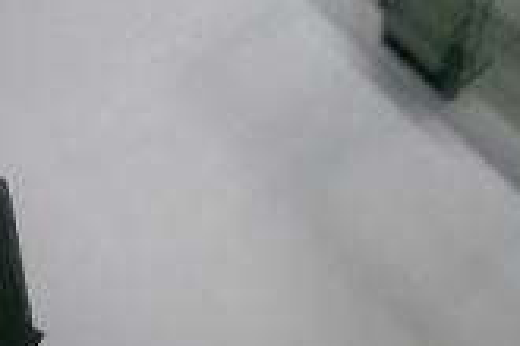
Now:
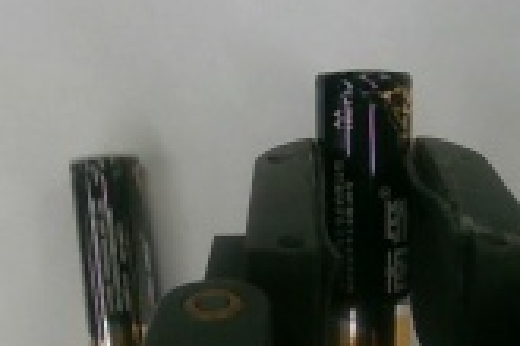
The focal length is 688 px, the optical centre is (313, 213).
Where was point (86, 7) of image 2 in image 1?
[62, 314]
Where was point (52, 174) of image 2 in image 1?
out of view
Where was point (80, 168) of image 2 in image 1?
out of view
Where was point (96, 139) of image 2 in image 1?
out of view
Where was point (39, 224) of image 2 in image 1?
out of view
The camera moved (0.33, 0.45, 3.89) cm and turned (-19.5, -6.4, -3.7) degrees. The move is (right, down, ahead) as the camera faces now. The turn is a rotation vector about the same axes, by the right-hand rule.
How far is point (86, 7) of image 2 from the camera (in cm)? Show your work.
Same point in image 1: (62, 314)
Lens distortion: small
With the camera's turn undone = (62, 314) rotated by (19.5, 6.4, 3.7) degrees = (146, 64)
Disparity in x = 146 − 86 = 60 px
Pixels from centre = 146 − 313 = -167 px
Depth = (focal length × move right − pixels from centre × move ahead) ÷ disparity = (688 × 0.33 − (-167) × 3.89) ÷ 60 = (227.04 − (-649.63)) ÷ 60 = 876.67 ÷ 60 = 14.6 cm
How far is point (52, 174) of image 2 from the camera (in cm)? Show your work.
Same point in image 1: out of view, so can't triangulate
Depth by eye ≈ 15.3 cm
